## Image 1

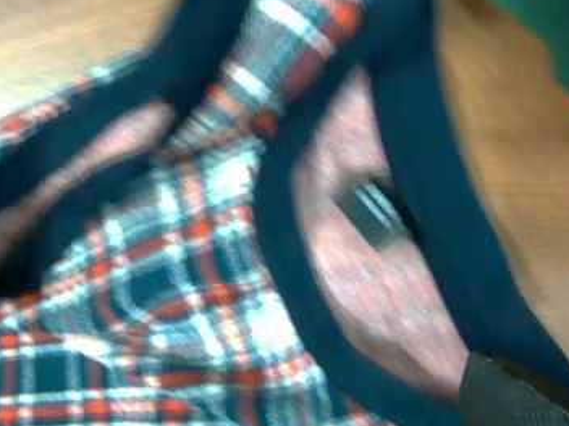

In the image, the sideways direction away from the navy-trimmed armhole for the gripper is left.
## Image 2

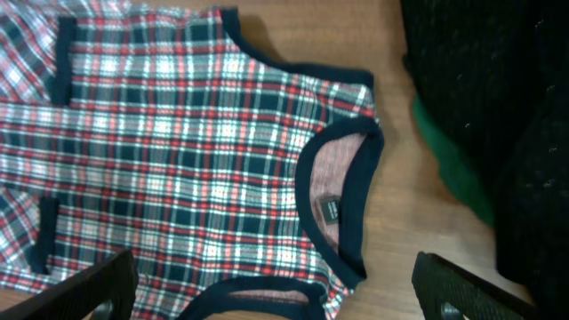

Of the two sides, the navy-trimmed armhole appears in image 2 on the left.
